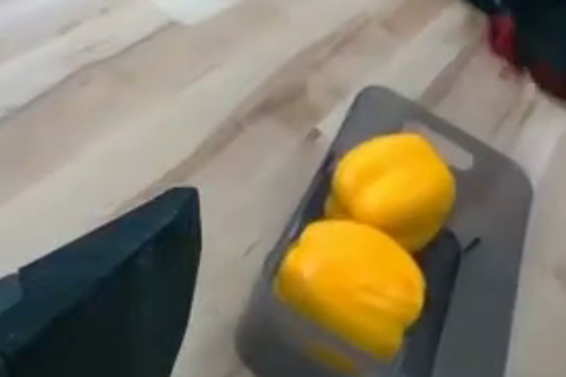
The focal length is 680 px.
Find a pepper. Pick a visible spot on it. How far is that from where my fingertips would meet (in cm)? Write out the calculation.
Where the fingertips would meet: at (419, 216), depth: about 11.0 cm
Pepper: at (396, 186), depth: about 42.4 cm
Ahead = object depth - fingertip depth = 42.4 - 11.0 = 31.4 cm
Right of the fingertips: about 1.4 cm
Down from the fingertips: about 3.6 cm
Straight-line distance = sqrt(ahead^2 + right^2 + down^2) = sqrt(31.4^2 + 1.4^2 + 3.6^2) = 31.6 cm
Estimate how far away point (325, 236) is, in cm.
38.5
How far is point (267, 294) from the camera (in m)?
0.335
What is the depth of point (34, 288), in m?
0.071
